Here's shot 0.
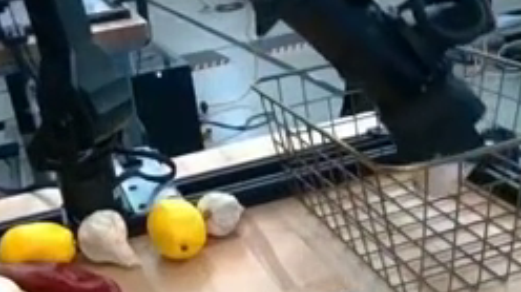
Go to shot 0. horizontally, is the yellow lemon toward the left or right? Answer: left
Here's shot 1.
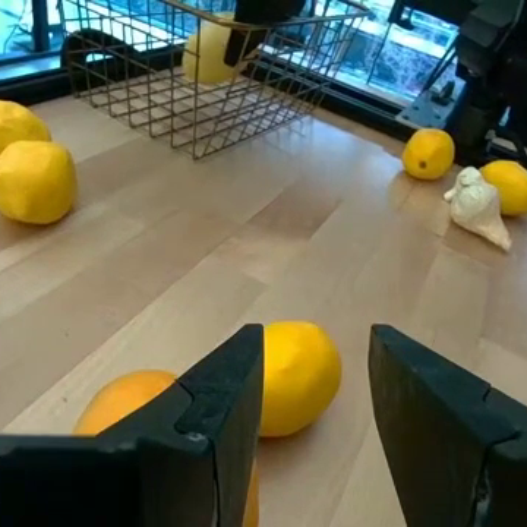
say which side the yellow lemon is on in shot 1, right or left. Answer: right
